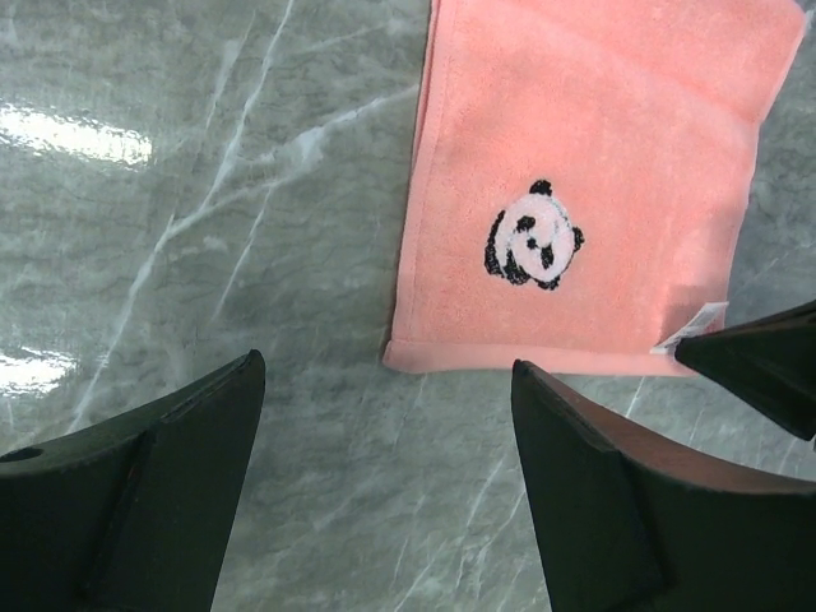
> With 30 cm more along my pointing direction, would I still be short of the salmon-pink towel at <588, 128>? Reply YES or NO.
NO.
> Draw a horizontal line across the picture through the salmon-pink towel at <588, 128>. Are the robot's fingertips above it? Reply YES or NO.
NO.
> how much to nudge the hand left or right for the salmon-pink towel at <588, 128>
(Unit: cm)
It's 10.1 cm right.
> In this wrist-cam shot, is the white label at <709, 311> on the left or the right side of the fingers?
Looks like right.
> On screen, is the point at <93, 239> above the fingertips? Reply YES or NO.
YES.
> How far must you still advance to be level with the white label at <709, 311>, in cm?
About 13.3 cm along the axis.
